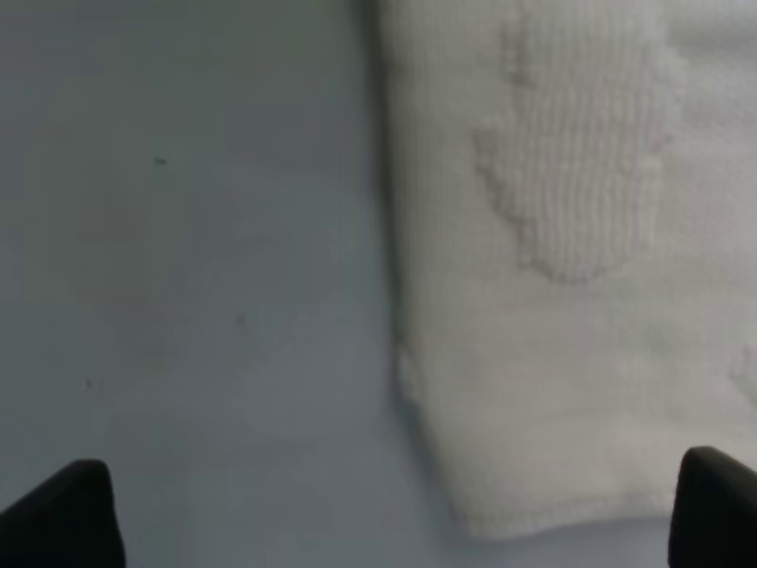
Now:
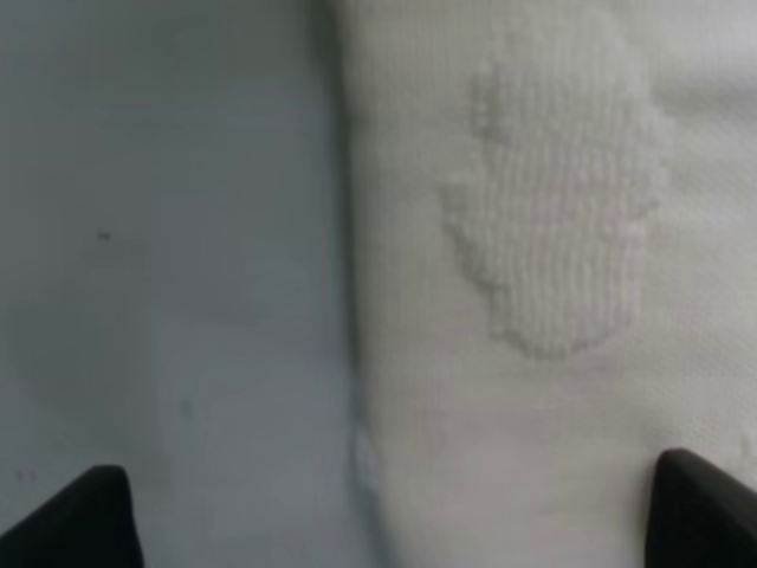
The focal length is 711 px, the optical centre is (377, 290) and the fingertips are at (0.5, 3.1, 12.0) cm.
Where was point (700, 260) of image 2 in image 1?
[710, 189]
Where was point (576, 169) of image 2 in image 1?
[598, 110]
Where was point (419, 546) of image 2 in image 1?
[455, 448]
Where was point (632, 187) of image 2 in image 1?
[648, 124]
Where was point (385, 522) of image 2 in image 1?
[424, 429]
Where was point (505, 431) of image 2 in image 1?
[531, 348]
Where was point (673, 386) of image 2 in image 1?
[684, 303]
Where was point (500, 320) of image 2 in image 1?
[528, 250]
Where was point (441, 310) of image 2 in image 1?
[475, 243]
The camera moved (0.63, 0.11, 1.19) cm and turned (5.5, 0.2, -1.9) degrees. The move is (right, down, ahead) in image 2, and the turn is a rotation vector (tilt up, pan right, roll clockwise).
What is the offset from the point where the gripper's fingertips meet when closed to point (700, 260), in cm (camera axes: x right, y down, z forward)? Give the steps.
Match in image 1: (710, 189)
Lens distortion: small
With the camera's turn undone = (710, 189) rotated by (-5.5, -0.2, 1.9) degrees = (706, 269)
Disparity in y = 269 - 260 = 9 px, too small to triangulate
Depth by eye ≈ 10.6 cm
Right of the camera = (x - centre x) × depth / focal length = (700 - 377) × 10.6 / 711 = 4.8 cm
Down from the camera = (y - centre y) × depth / focal length = (260 - 290) × 10.6 / 711 = -0.4 cm
Offset = (right, down, depth) - fingertips = (4.8, -0.4, 10.6) - (0.5, 3.1, 12.0) = (4.3, -3.5, -1.4) cm
Between the fingers? no
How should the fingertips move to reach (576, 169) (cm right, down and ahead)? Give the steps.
Match in image 1: (598, 110)
Lens distortion: small
With the camera's turn undone = (598, 110) rotated by (-5.5, -0.2, 1.9) degrees = (596, 188)
Disparity in x = 596 - 576 = 20 px
Pixels from centre = 596 - 377 = 219 px
Depth = (focal length × move right - pixels from centre × move ahead) / disparity = (711 × 0.63 - 219 × 1.19) / 20 = (447.93 - 260.61) / 20 = 187.32 / 20 = 9.4 cm
Right of the camera = (x - centre x) × depth / focal length = (576 - 377) × 9.4 / 711 = 2.6 cm
Down from the camera = (y - centre y) × depth / focal length = (169 - 290) × 9.4 / 711 = -1.6 cm
Offset = (right, down, depth) - fingertips = (2.6, -1.6, 9.4) - (0.5, 3.1, 12.0) = (2.1, -4.7, -2.6) cm
Between the fingers? no
